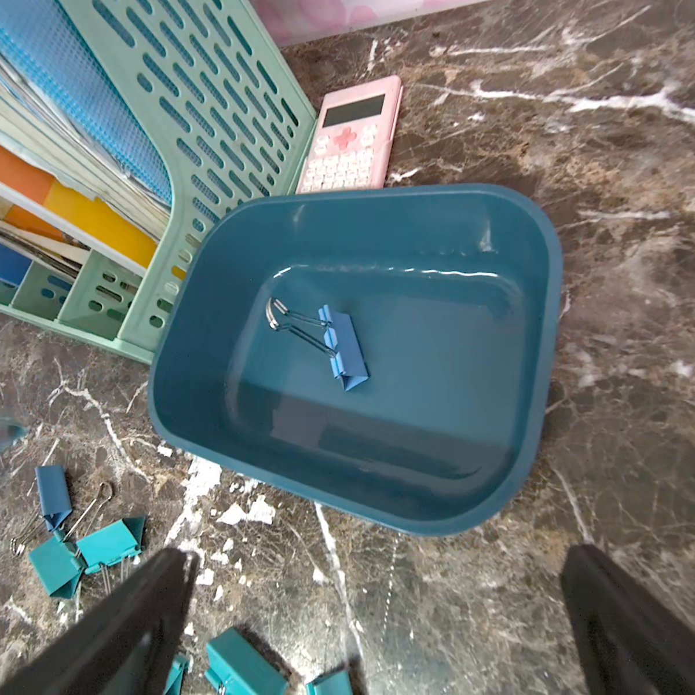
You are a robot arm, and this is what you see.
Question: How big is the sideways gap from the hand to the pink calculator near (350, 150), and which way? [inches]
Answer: left: 0.8

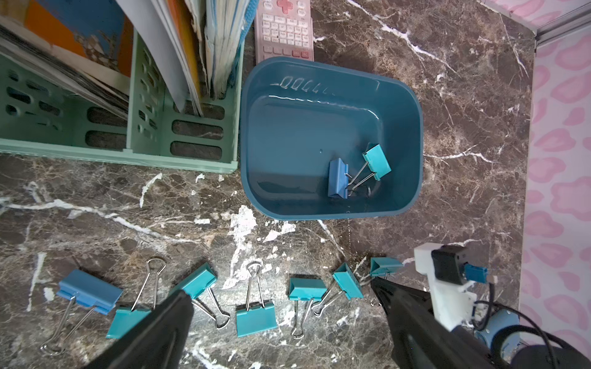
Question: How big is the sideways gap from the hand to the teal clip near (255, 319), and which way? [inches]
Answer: left: 1.7

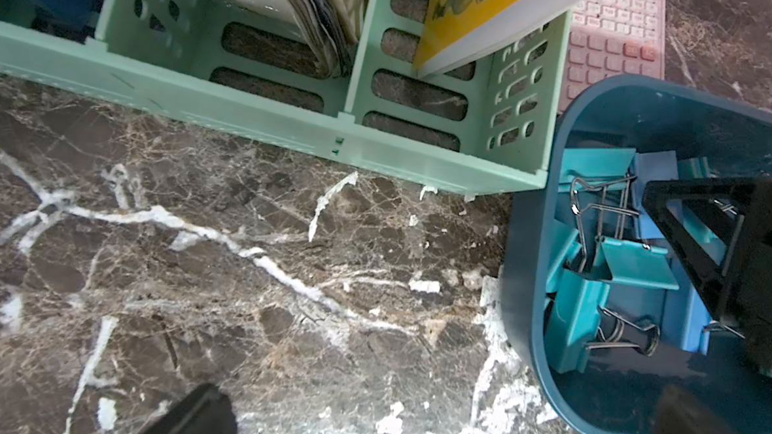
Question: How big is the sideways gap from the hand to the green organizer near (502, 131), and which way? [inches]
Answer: right: 1.3

